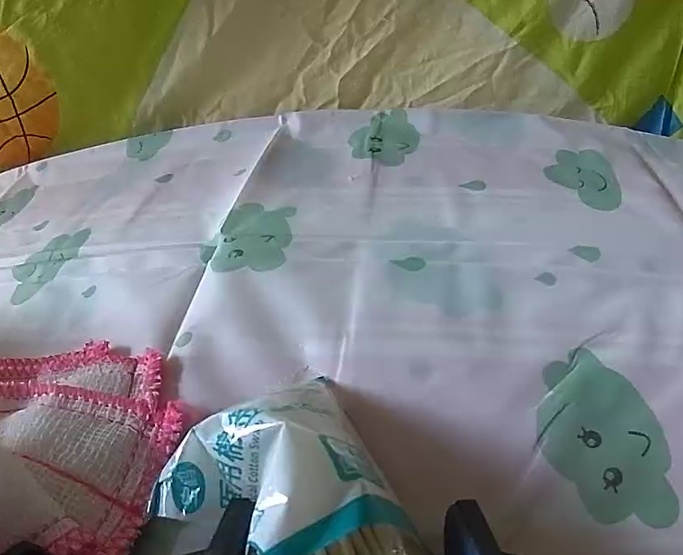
Between the spot at pixel 80,70 and the spot at pixel 45,506, the greater distance from the camera belongs to the spot at pixel 80,70.
Comparing the spot at pixel 186,446 and the spot at pixel 503,48, the smaller distance from the camera belongs to the spot at pixel 186,446.
The range from the camera to the spot at pixel 197,388 is 162 mm.
Along the camera's viewing axis, the spot at pixel 206,40 is 322 mm out.
The spot at pixel 384,328 lies at roughly 175 mm from the camera.
